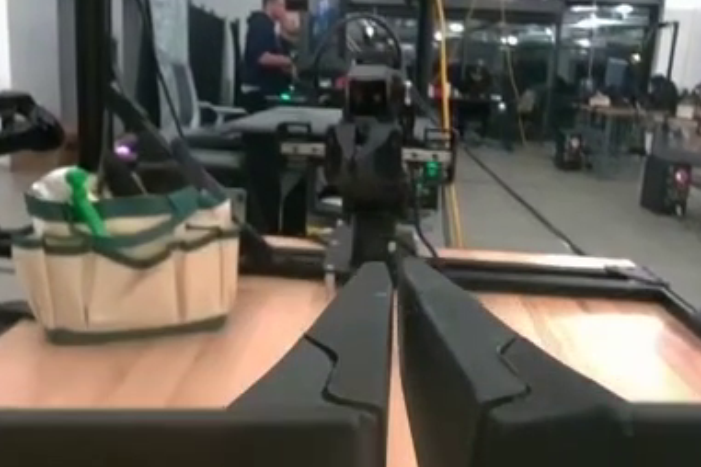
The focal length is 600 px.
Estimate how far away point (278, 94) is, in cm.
441.4
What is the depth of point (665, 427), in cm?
3.6
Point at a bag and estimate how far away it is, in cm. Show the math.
Location: (131, 282)
Endpoints: (15, 269), (236, 261)
Apparent size = sqrt((236 - 15)^2 + (269 - 261)^2) = 221 px
True size ≈ 20.0 cm
Distance from the camera = focal length * true size / apparent size = 600 * 20.0 / 221 = 54.3 cm
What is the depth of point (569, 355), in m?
0.586
